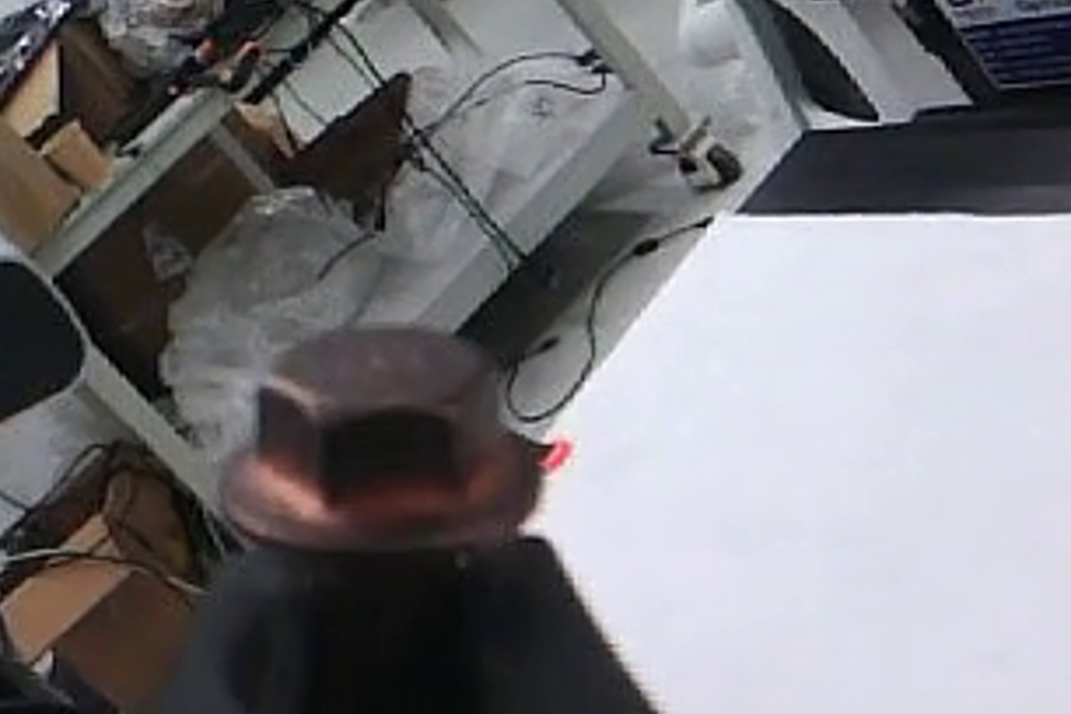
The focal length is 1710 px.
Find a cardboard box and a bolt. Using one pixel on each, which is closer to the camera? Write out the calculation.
Cardboard box: at (103, 617), depth ≈ 210.2 cm
Bolt: at (383, 442), depth ≈ 10.1 cm
Comparison: 10.1 < 210.2
Closer to the camera: bolt
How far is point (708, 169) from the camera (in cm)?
230.6
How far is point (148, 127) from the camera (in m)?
2.197
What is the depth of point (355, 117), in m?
2.509
